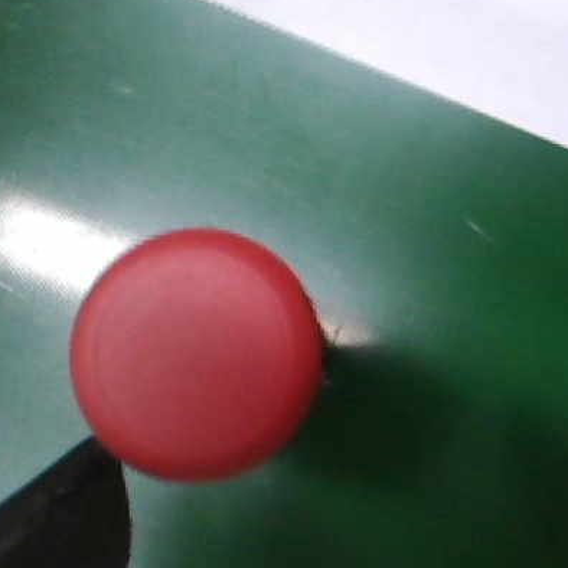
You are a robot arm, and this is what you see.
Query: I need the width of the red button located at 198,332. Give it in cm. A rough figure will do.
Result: Roughly 3 cm.
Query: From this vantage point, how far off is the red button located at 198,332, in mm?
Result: The camera is 83 mm from the red button located at 198,332.
